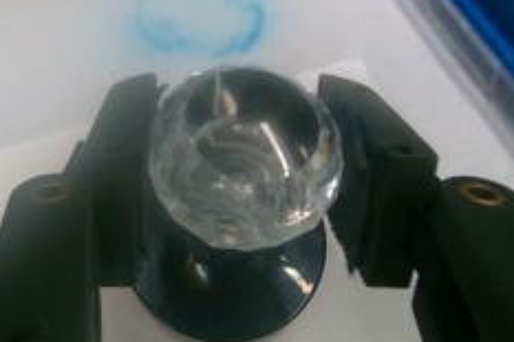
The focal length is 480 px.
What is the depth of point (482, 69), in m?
0.168
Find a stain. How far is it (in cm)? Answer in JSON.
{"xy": [199, 7], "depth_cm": 18.6}
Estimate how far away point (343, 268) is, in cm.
13.7
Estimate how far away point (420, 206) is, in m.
0.078
